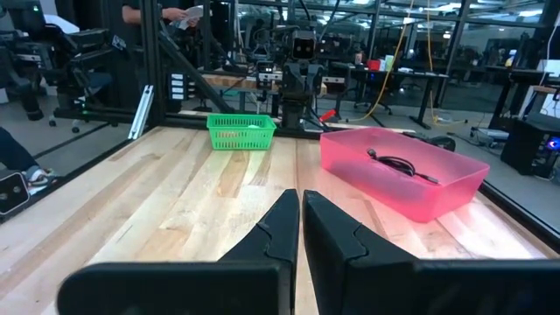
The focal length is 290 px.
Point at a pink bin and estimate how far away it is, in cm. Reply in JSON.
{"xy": [423, 199], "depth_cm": 40.5}
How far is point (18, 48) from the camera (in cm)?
62.9
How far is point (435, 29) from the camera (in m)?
4.218
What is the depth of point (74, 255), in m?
0.311
